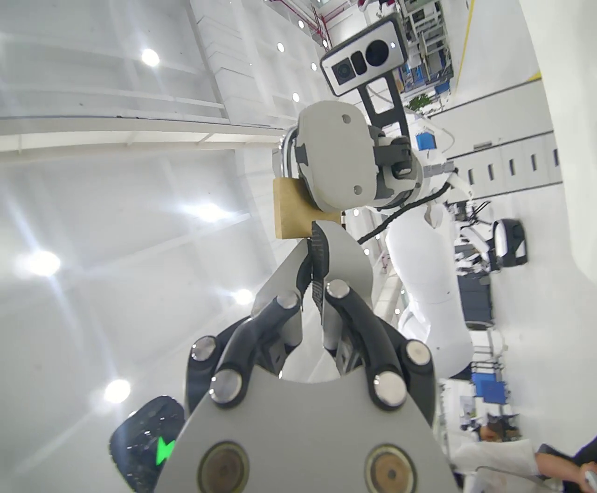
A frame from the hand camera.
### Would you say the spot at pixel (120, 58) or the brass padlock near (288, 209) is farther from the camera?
the spot at pixel (120, 58)

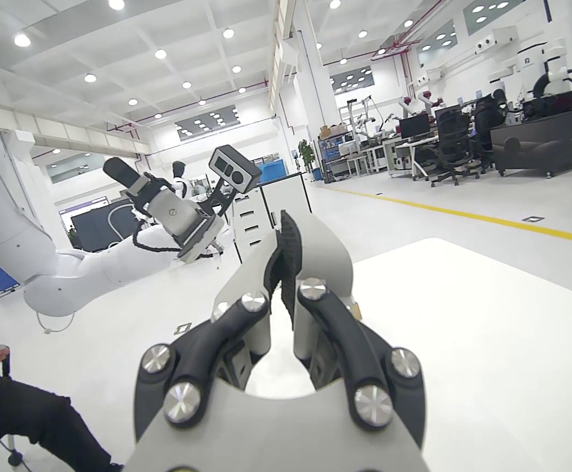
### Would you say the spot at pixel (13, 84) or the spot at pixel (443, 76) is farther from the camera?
the spot at pixel (443, 76)

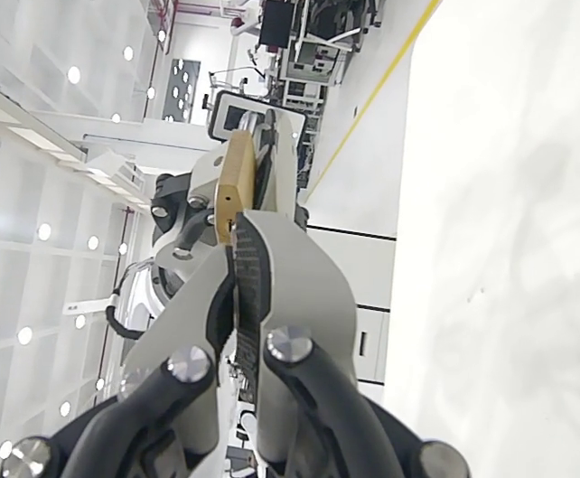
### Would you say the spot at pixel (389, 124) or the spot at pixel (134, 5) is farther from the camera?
the spot at pixel (134, 5)

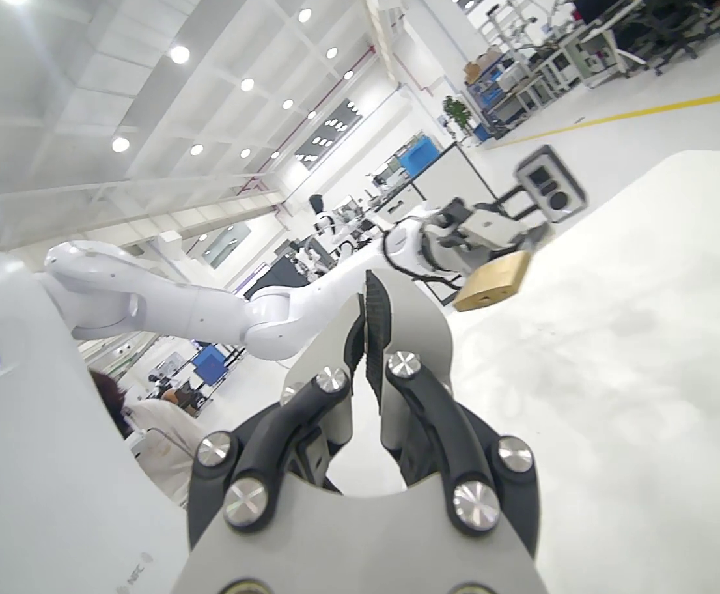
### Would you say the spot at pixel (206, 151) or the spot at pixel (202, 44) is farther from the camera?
the spot at pixel (206, 151)

